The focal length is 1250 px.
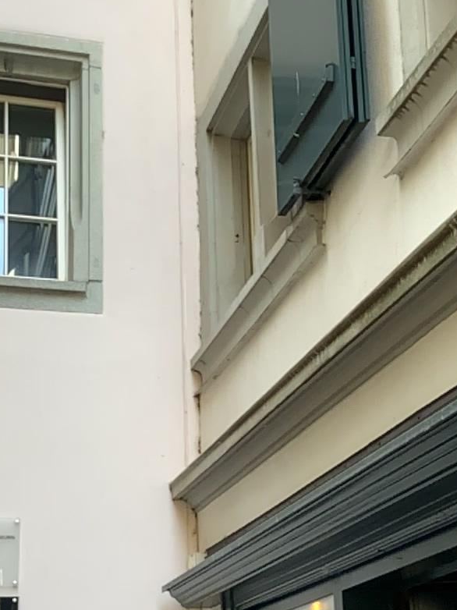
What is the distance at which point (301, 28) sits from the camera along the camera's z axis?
434 cm

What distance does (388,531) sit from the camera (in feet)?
11.6

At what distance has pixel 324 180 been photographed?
4.18 metres

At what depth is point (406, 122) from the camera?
3.65 m

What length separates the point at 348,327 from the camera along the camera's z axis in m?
3.69
